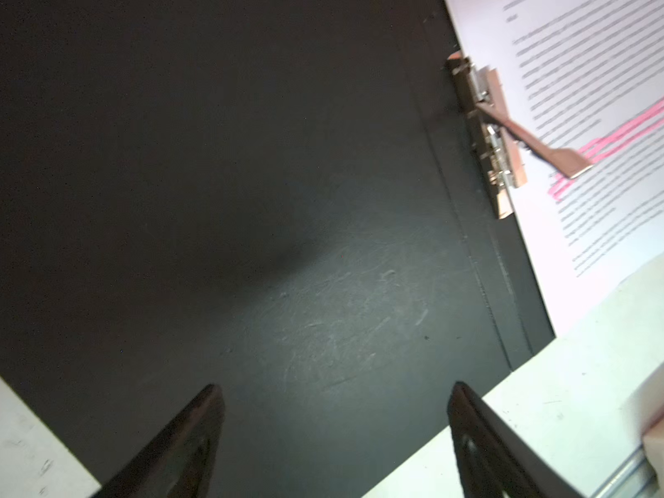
> Pick the farther one: the spot at pixel (501,293) or the spot at pixel (469,408).
The spot at pixel (501,293) is farther.
> Under 10 cm from the camera, the spot at pixel (72,465)?
No.
> Please estimate how far the spot at pixel (501,293) lies from the spot at pixel (219,460).
My estimate is 20.0 cm.
> camera to the spot at pixel (95,164) distance pls
Approximately 12.0 cm.
> Where along the depth axis is the spot at pixel (219,460), counting from the camera?
Close to 15.3 cm.
> Range to the spot at pixel (243,70)?
I'd estimate 13.1 cm.
> Is the camera more than 7 cm away from the spot at pixel (239,328)?
Yes.
> In the actual world, the spot at pixel (72,465) is how far from the spot at pixel (239,328)?
Roughly 9.6 cm.
